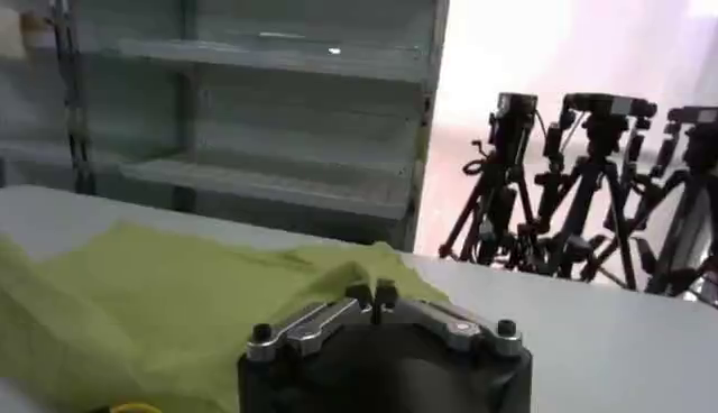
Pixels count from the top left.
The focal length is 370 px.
The surface at (546, 183) appears at a camera distance of 1.04 metres.
The distance between the camera and the fabric at (146, 303) comes out to 0.39 metres.
In camera coordinates, the surface at (119, 135) has a depth of 1.15 metres.
The surface at (438, 213) sits 1.51 metres from the camera.
The actual distance between the fabric at (146, 303) and the surface at (546, 183) is close to 1.00 metres.
As the crow flies, the surface at (636, 373) to the surface at (259, 203) is 1.30 metres.
The surface at (636, 373) sits 0.36 metres from the camera.
The camera sees the surface at (171, 75) at a depth of 1.33 metres.
